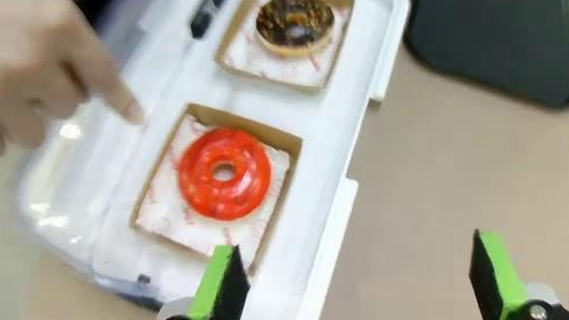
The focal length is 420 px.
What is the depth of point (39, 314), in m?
0.337
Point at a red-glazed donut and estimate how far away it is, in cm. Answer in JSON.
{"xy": [222, 199], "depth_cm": 37.0}
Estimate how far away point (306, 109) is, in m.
0.456
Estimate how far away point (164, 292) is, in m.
0.344
